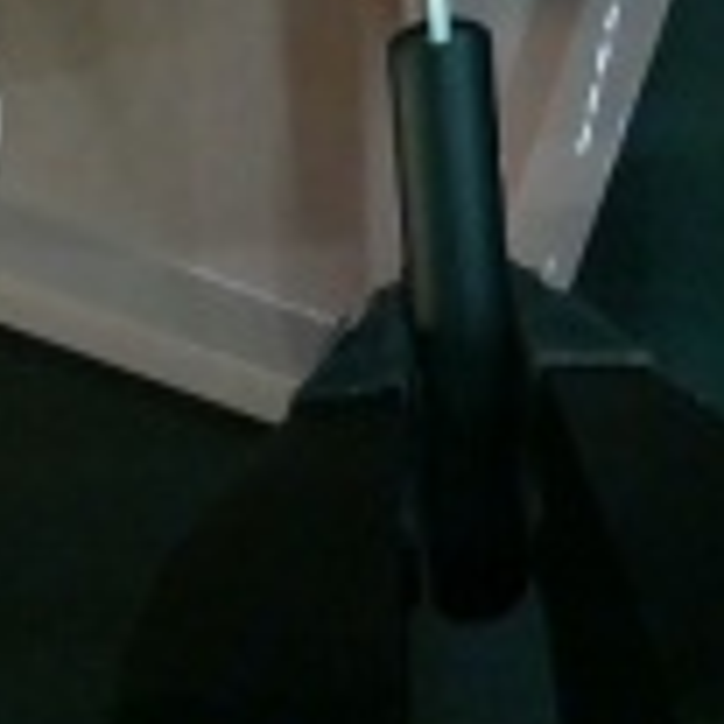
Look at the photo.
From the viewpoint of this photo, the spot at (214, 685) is 0.076m away.
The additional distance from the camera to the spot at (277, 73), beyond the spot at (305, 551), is 0.100m.
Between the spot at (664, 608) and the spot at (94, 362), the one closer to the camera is the spot at (664, 608).
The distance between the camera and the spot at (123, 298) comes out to 0.191m.
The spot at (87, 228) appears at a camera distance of 0.194m.
